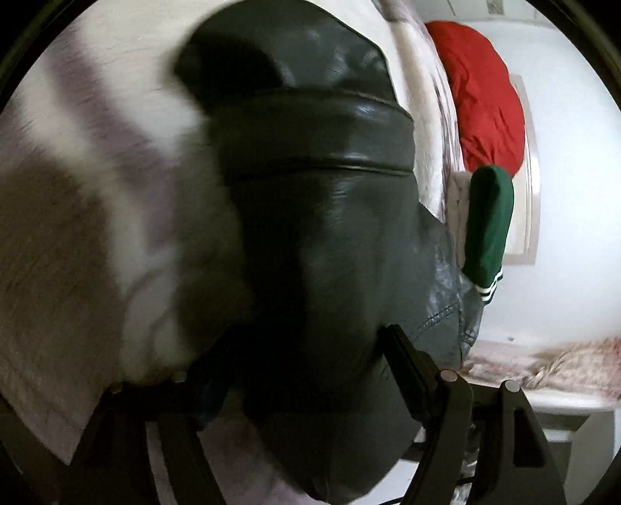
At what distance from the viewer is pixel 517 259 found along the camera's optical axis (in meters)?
1.33

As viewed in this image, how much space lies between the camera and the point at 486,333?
5.461 ft

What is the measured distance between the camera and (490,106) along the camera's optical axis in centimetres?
71.8

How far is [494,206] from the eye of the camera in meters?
0.42

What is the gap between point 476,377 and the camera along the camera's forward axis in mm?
1245

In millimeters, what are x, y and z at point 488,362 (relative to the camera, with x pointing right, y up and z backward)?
(1287, -742, -1281)

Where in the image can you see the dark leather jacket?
[310, 233]

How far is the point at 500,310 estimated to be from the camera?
1544mm

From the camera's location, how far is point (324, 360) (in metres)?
0.09

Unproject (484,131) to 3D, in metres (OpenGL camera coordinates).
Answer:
(0.777, 0.588, -0.757)

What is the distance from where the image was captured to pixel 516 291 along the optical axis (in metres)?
1.42
